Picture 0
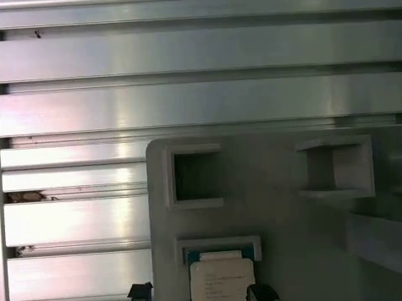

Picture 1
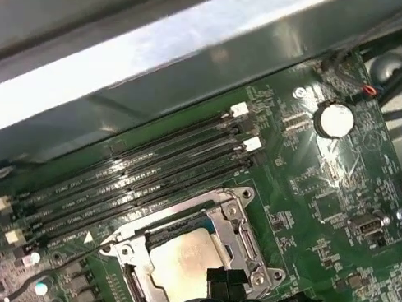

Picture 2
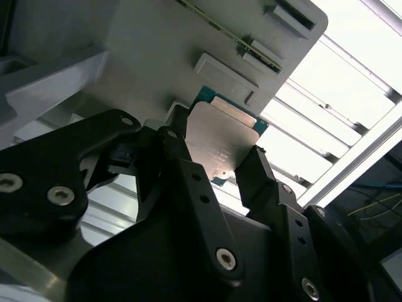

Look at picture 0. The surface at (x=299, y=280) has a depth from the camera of 9 inches.
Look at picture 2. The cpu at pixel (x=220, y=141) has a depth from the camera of 6 inches.
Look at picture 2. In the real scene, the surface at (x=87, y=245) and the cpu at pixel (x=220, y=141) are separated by 4 inches, point to point.
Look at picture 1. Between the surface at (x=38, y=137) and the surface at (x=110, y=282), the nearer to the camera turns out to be the surface at (x=38, y=137).
